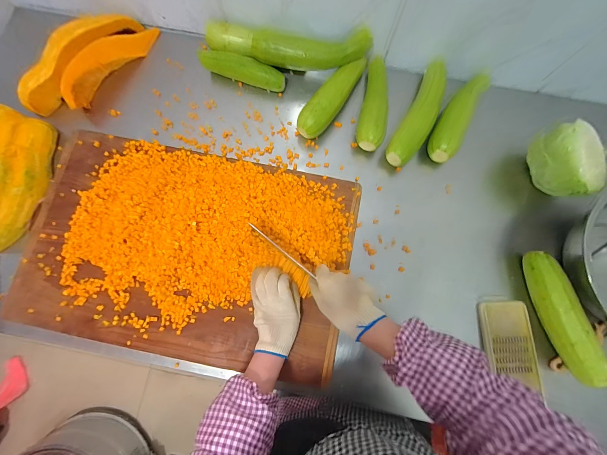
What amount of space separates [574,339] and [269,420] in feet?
1.975

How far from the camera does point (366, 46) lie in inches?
23.06

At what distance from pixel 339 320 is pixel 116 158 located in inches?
23.73

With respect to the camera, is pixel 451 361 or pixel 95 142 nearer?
pixel 451 361

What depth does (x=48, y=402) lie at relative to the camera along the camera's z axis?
1300 mm

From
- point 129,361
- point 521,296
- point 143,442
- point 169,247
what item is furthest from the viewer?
point 129,361

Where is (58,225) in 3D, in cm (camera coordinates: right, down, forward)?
(-54.1, -0.5, 57.2)

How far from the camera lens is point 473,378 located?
1.013 feet

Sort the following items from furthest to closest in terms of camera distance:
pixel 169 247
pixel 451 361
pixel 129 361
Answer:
pixel 129 361 > pixel 169 247 > pixel 451 361

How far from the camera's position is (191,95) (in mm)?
664

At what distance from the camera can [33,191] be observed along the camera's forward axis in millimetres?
589

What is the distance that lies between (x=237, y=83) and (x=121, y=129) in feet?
1.023

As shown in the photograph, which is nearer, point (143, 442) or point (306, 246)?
point (306, 246)

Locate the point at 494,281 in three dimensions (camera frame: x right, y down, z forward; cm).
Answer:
(43.1, 12.3, 58.9)

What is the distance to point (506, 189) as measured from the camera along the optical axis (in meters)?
0.677

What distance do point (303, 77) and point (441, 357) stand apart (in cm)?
70.0

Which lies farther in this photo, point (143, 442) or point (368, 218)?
point (143, 442)

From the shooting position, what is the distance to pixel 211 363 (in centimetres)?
53.1

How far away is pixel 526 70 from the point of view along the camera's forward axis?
25.23 inches

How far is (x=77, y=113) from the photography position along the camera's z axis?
0.650 metres

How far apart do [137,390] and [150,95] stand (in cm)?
137.8

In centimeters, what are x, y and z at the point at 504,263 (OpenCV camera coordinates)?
(48.4, 8.7, 62.8)

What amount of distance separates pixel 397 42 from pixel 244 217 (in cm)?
54.9
